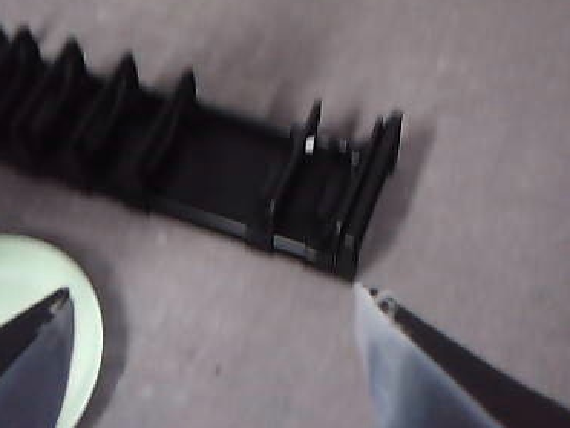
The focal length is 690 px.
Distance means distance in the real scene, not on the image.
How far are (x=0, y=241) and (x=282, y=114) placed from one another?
269 mm

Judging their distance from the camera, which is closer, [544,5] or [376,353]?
[376,353]

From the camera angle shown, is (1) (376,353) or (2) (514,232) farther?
(2) (514,232)

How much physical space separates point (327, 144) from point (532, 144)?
169 millimetres

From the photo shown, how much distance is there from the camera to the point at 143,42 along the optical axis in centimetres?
67.6

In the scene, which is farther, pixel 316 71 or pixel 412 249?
pixel 316 71

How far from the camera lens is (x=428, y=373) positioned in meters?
0.11

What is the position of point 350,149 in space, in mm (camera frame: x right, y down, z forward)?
(53, -53, 572)

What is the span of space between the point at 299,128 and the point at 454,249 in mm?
159

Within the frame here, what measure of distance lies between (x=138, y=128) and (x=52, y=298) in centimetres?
51.0

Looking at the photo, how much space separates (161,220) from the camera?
1.927 ft

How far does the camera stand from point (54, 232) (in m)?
0.59

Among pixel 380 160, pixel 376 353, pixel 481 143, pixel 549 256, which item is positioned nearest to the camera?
pixel 376 353

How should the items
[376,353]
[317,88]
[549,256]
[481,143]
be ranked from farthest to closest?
[317,88], [481,143], [549,256], [376,353]

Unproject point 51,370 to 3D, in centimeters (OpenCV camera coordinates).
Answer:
(-3.9, 2.6, 11.3)

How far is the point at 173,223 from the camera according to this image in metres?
0.58

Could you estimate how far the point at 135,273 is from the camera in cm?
56.7

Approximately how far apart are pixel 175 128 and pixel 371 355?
1.594 ft

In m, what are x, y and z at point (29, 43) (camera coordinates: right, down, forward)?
(-0.229, -0.153, 0.600)

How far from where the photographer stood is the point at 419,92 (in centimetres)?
62.4

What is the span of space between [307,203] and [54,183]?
0.23 m

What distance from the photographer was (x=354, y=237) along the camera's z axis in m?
0.48

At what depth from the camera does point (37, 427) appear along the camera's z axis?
10.9cm
